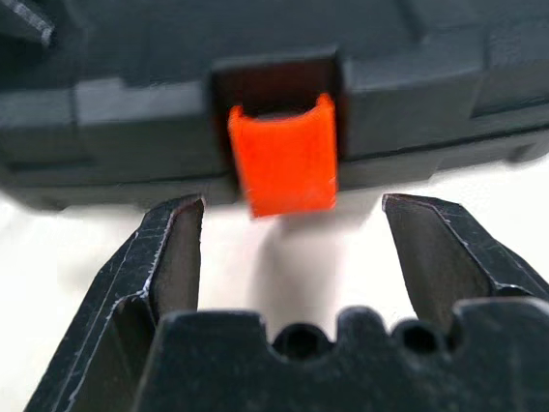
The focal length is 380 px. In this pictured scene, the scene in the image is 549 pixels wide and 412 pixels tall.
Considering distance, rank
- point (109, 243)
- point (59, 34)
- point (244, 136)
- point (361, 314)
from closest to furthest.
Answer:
point (361, 314), point (244, 136), point (59, 34), point (109, 243)

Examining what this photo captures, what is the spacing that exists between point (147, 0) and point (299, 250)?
0.099 m

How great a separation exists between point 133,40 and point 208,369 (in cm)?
10.0

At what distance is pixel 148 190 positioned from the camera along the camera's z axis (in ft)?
0.431

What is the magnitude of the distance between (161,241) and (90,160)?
6.6 centimetres

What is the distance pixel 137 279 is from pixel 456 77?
0.094m

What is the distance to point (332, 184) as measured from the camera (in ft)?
0.361

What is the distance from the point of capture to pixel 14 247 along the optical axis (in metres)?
0.144

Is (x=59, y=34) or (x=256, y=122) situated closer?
(x=256, y=122)

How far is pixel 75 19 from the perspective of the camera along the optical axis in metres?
0.120

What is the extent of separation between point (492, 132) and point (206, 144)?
0.092 metres

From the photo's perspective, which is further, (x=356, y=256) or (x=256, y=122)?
(x=356, y=256)

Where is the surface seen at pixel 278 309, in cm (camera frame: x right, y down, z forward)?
(0.1, 3.6, 13.3)

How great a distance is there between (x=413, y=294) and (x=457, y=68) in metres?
0.061

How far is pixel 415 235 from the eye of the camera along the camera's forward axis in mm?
90

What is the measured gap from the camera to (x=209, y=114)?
0.342ft

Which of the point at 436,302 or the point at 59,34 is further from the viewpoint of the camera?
the point at 59,34

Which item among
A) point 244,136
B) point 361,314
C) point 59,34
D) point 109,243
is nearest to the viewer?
point 361,314

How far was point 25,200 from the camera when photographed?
5.57 inches

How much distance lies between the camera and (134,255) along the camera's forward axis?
0.069m

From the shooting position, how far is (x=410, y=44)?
103mm

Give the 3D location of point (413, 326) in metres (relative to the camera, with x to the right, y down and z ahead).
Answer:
(0.022, 0.019, 0.062)

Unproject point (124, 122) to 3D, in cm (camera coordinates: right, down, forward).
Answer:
(-4.2, -2.3, 10.6)
